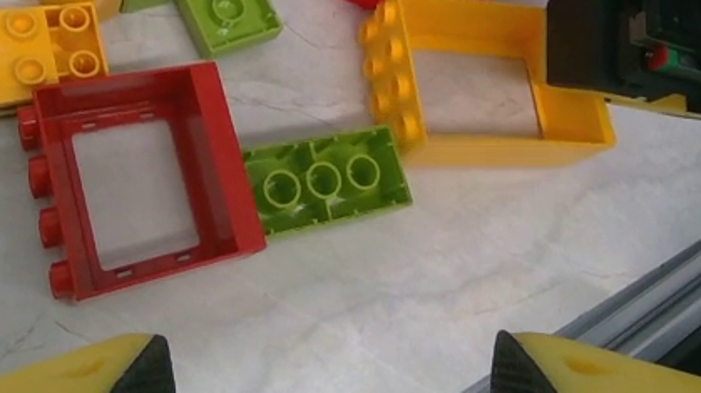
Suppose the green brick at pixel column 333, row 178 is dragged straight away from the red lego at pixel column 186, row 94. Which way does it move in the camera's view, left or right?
Right
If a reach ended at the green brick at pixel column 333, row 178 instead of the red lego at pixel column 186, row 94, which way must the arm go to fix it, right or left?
Left
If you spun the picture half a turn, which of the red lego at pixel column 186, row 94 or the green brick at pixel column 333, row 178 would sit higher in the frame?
The green brick
